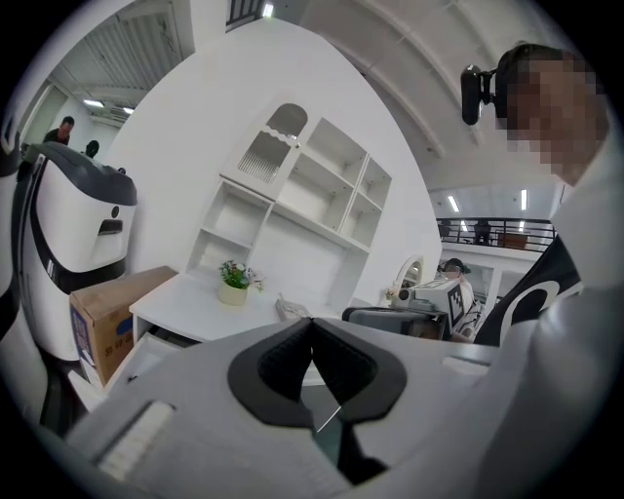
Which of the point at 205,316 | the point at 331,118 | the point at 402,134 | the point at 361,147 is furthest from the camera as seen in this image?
the point at 402,134

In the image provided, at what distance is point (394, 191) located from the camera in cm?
141.4

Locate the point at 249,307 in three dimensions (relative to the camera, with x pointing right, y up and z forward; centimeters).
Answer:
(-29.7, -28.1, 63.1)

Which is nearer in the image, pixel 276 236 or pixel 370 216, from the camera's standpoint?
pixel 276 236

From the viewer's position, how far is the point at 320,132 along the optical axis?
890 mm

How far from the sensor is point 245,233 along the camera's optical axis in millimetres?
907

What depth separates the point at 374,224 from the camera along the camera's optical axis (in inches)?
40.79

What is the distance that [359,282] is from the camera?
99.2 centimetres

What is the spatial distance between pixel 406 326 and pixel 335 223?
2.730 feet

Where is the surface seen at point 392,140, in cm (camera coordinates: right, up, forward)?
(93.3, 125.2, 137.0)

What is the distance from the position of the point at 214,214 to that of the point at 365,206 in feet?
3.357

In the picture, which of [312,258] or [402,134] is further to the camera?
[402,134]

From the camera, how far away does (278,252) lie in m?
0.997

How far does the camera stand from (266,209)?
0.836 metres

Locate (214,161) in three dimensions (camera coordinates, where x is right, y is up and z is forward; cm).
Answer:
(-64.2, 56.5, 77.2)

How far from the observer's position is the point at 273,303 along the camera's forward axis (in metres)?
0.803

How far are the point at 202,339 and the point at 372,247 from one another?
1.048 meters

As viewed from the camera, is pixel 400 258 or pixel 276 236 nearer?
pixel 276 236

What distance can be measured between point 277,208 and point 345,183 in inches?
18.10

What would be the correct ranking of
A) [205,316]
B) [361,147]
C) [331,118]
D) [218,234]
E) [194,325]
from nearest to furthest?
1. [194,325]
2. [205,316]
3. [218,234]
4. [361,147]
5. [331,118]

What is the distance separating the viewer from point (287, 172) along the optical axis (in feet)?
2.344

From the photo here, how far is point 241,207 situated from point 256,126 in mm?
492

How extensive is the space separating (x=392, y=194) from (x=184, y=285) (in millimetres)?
1820
